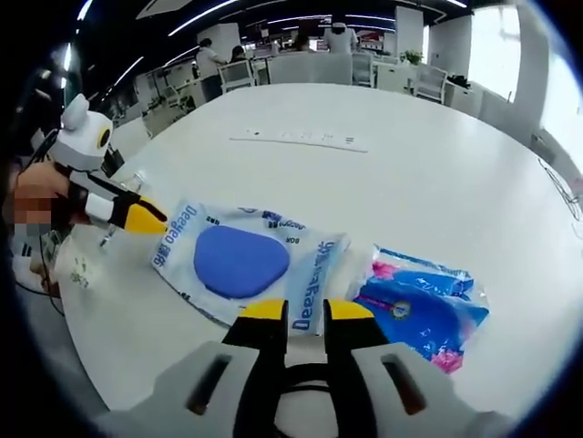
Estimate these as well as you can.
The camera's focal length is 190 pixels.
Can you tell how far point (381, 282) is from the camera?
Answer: approximately 5.0 inches
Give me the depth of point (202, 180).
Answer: approximately 11.5 inches
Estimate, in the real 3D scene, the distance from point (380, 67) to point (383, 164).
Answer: approximately 107.3 inches
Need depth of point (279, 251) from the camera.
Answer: approximately 7.2 inches
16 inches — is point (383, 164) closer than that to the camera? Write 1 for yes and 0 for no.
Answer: 1
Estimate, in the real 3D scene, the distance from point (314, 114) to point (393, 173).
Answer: approximately 11.0 inches
